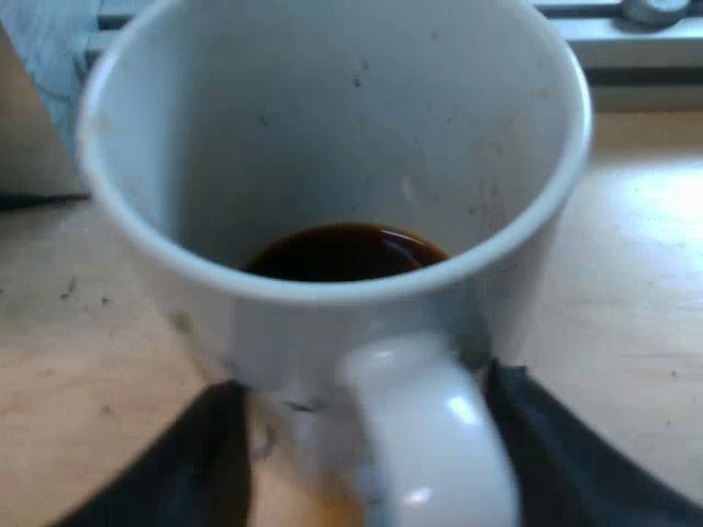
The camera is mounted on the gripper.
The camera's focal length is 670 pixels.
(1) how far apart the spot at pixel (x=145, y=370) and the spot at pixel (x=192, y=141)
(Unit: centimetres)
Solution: 8.3 cm
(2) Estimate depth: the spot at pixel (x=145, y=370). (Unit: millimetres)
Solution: 195 mm
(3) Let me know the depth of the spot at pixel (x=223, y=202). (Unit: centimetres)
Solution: 16.0 cm
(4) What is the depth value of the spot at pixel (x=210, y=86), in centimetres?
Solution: 13.7 cm
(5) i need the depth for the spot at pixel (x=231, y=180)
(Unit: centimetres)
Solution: 15.9 cm
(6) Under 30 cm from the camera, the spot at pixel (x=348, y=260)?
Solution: Yes
